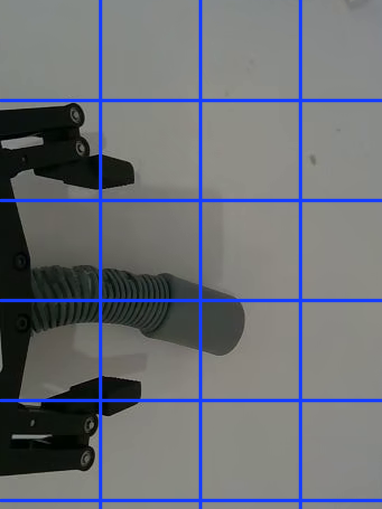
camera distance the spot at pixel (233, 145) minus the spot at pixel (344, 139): -4 cm
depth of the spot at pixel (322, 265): 24 cm
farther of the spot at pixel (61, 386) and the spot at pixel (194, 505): the spot at pixel (194, 505)
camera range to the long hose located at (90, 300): 15 cm
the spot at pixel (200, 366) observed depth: 20 cm
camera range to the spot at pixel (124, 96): 18 cm
